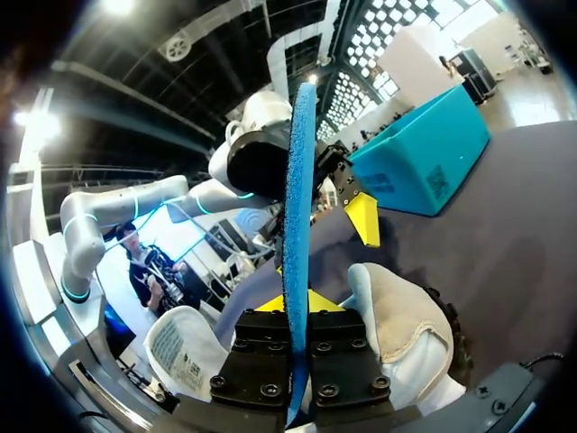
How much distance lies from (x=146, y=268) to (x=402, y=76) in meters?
6.449

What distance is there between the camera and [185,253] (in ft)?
5.468

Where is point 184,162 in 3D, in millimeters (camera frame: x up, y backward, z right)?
(2046, -5445, -4038)

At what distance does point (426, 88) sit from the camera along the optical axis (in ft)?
10.454

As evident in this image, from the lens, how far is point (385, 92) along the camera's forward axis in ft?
15.290

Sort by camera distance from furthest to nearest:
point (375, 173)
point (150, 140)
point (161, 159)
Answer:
point (161, 159)
point (150, 140)
point (375, 173)

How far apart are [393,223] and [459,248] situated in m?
0.176

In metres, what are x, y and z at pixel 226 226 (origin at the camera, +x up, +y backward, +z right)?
(-0.123, -4.591, -1.899)

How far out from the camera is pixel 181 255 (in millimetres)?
1621

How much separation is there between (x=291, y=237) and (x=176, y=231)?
2120 millimetres

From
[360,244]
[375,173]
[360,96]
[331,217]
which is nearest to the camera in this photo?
[375,173]

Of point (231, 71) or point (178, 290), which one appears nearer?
point (178, 290)

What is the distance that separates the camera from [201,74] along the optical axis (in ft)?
10.446

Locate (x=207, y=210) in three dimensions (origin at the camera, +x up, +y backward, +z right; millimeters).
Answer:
(32, -494, -265)

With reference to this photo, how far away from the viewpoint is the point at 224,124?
543.6 centimetres

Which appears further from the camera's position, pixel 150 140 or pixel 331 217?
pixel 150 140

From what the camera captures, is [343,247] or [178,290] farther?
[178,290]

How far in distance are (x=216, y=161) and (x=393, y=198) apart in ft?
1.147

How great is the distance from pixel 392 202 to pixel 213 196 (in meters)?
0.435

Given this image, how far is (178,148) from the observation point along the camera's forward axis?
468.6 centimetres

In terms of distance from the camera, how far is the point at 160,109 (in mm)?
3229

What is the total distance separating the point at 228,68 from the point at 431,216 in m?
5.643

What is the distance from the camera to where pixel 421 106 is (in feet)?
1.224
